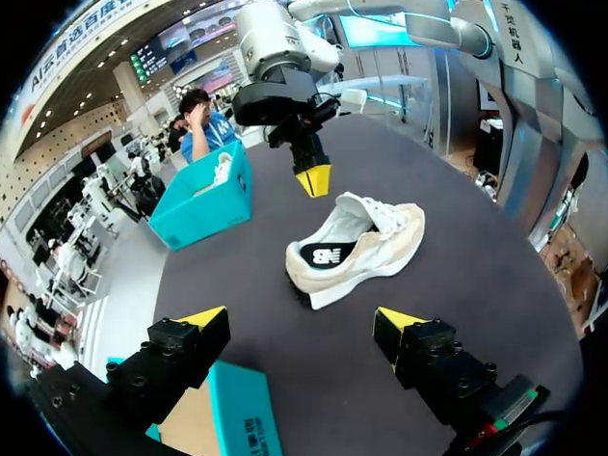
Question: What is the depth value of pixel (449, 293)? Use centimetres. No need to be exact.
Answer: 28 centimetres

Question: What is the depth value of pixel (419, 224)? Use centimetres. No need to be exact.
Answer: 33 centimetres

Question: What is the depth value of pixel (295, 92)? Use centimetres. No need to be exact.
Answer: 21 centimetres

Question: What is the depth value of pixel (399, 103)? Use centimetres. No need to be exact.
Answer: 303 centimetres

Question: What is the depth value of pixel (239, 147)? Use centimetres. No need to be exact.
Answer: 71 centimetres

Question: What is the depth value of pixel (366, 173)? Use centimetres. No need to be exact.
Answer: 58 centimetres

